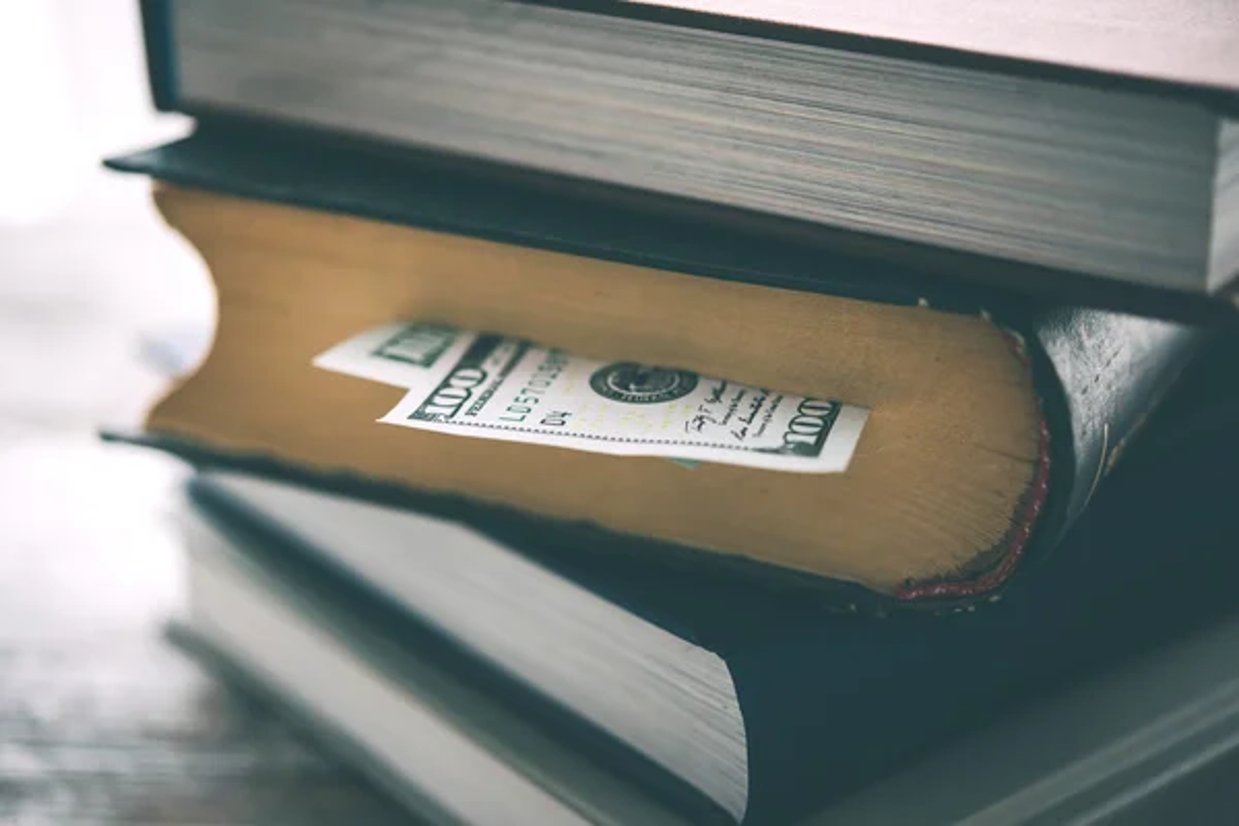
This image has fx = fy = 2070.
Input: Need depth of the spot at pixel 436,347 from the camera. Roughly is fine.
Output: Roughly 287 mm from the viewpoint.
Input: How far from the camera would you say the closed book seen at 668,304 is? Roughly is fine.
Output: 275 mm or so.
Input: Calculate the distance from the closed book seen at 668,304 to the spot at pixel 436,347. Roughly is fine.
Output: Estimated: 34 mm.
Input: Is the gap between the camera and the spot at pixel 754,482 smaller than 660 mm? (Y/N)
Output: Y
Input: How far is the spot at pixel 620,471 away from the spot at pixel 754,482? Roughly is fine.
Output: Approximately 20 mm.
